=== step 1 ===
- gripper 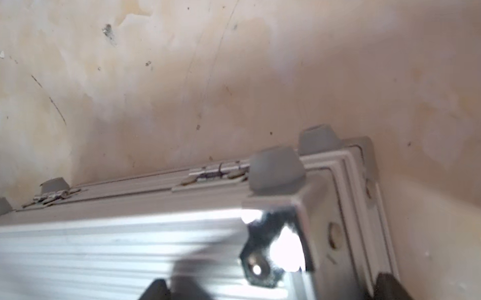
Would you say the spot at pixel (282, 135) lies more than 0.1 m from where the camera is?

Yes.

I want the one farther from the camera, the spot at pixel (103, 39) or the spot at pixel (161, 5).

The spot at pixel (103, 39).

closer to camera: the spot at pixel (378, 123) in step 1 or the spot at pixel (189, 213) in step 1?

The spot at pixel (189, 213) in step 1.

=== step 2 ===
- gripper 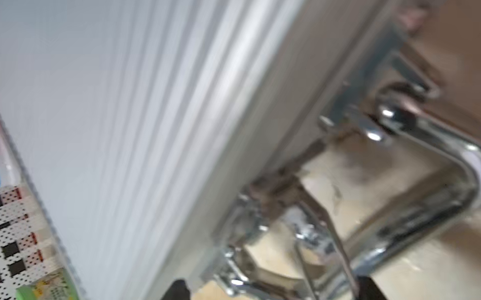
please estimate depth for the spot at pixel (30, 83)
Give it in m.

0.128 m.

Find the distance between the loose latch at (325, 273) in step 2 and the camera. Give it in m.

0.126 m.

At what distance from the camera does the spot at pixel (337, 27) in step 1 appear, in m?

0.122 m.

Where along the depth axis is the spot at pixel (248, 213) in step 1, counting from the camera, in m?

0.085 m.

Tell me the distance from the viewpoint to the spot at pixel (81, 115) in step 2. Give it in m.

0.104 m.

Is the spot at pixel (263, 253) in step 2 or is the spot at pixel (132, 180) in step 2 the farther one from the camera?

The spot at pixel (263, 253) in step 2.

